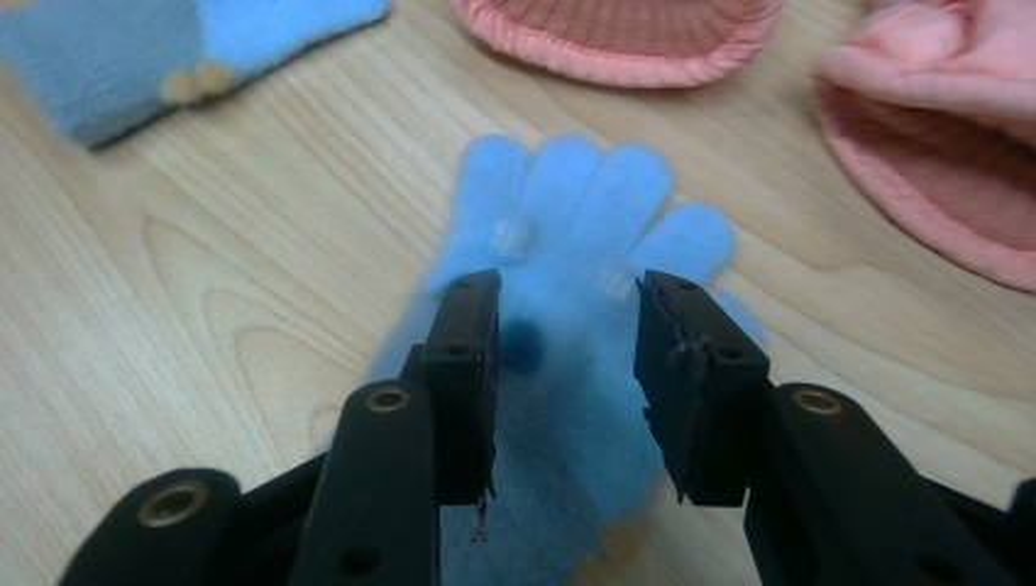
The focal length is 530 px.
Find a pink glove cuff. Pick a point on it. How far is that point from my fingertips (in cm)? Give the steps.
Where the fingertips would meet: at (559, 323), depth ≈ 11.2 cm
Pink glove cuff: at (646, 42), depth ≈ 15.3 cm
Forward = object depth − fingertip depth = 15.3 − 11.2 = 4.1 cm
Right of the fingertips ≈ 2.9 cm
Down from the fingertips ≈ -7.9 cm
Distance = √(forward² + right² + down²) = √(4.1² + 2.9² + (-7.9)²) = 9.4 cm
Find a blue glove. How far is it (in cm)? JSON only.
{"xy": [555, 211], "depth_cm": 14.5}
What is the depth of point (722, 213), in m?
0.15
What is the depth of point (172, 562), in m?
0.05
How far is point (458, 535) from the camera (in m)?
0.12
